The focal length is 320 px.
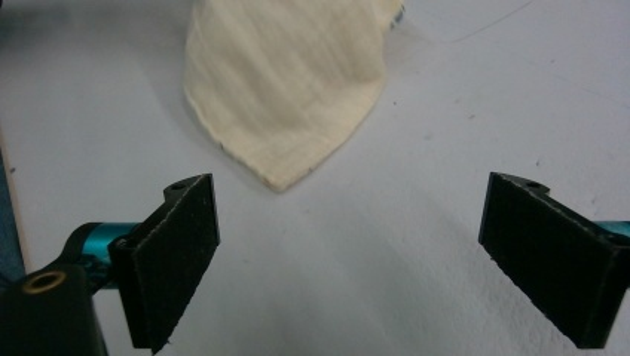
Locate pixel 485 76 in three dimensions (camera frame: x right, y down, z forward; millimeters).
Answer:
(110, -65, 207)

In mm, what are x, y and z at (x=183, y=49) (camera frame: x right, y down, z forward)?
(-96, -94, 235)

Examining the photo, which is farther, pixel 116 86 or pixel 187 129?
pixel 116 86

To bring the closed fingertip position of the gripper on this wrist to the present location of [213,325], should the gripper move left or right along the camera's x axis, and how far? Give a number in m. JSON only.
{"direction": "left", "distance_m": 0.047}

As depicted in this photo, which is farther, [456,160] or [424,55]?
[424,55]

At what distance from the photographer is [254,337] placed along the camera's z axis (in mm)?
118

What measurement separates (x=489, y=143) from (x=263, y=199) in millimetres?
122

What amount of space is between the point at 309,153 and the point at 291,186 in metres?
0.023

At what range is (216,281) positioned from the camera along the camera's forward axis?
13.1cm

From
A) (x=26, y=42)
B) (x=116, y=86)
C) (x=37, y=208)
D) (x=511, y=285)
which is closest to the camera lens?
(x=511, y=285)

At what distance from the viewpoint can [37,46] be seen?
24.6 cm

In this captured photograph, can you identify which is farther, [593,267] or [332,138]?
[332,138]

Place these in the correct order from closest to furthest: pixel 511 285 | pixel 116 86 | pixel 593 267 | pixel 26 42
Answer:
pixel 593 267, pixel 511 285, pixel 116 86, pixel 26 42

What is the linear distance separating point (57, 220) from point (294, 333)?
0.410 feet

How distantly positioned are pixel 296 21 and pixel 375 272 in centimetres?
12.6

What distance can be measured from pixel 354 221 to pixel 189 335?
7.9 centimetres

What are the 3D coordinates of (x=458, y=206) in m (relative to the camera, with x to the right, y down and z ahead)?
(0.066, 0.014, 0.148)

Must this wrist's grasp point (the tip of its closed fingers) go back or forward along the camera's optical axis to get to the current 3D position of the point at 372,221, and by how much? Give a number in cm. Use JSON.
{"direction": "forward", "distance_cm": 3.3}

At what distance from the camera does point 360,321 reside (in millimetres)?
120

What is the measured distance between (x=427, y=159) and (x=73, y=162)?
0.618ft

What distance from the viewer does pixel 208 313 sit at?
12.3cm

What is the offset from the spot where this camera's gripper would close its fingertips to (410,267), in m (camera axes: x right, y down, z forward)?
(0.030, 0.030, 0.019)

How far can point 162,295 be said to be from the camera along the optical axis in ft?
0.227

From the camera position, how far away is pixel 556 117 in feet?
0.597

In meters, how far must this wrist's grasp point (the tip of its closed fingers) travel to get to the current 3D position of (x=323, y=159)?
0.058

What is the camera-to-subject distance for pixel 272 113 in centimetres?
17.7

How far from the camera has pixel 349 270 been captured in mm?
132
